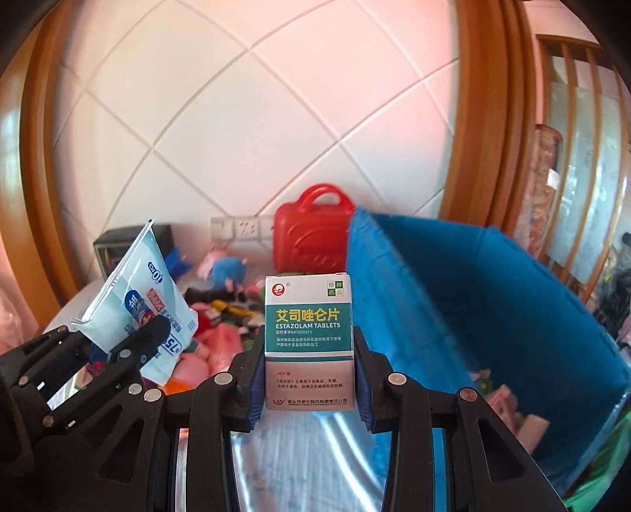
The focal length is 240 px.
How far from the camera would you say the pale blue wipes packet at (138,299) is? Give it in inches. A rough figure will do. 4
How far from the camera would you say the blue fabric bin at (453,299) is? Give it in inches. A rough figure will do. 24
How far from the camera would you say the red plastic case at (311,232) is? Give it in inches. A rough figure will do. 26
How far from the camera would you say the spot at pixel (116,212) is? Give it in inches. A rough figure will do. 25
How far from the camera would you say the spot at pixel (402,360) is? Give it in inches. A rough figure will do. 9
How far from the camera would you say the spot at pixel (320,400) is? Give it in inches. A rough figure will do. 3
